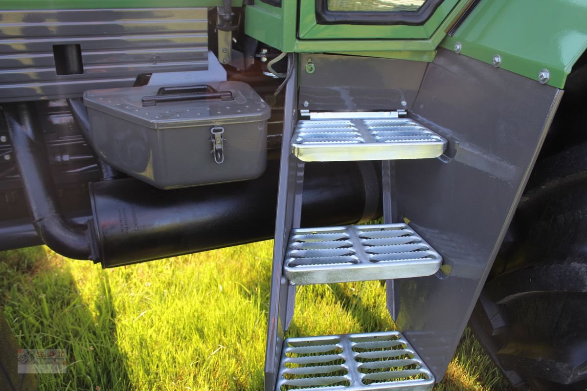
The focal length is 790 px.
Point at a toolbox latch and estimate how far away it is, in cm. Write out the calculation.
Pixel: (217, 143)
Edge pixels: (216, 126), (219, 163)
Size in pixels = √((219 − 216)² + (163 − 126)²) = 37 px
Actual size ≈ 8.4 cm
Depth = focal length × actual size / size in pixels = 790 × 8.4 / 37 = 179.4 cm
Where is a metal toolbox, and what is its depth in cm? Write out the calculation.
Pixel: (180, 132)
Edge pixels: (90, 127), (264, 138)
Size in pixels = √((264 − 90)² + (138 − 127)²) = 174 px
Actual size ≈ 39.4 cm
Depth = focal length × actual size / size in pixels = 790 × 39.4 / 174 = 178.9 cm
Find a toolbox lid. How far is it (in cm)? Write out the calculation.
Pixel: (182, 104)
Edge pixels: (83, 100), (270, 108)
Size in pixels = √((270 − 83)² + (108 − 100)²) = 187 px
Actual size ≈ 42.5 cm
Depth = focal length × actual size / size in pixels = 790 × 42.5 / 187 = 179.5 cm
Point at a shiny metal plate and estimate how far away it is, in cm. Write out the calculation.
Pixel: (358, 253)
Edge pixels: (285, 256), (437, 252)
Size in pixels = √((437 − 285)² + (256 − 252)²) = 152 px
Actual size ≈ 34.0 cm
Depth = focal length × actual size / size in pixels = 790 × 34.0 / 152 = 176.7 cm
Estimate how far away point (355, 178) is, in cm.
202.7
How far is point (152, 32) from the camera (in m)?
1.873
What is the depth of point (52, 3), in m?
1.766
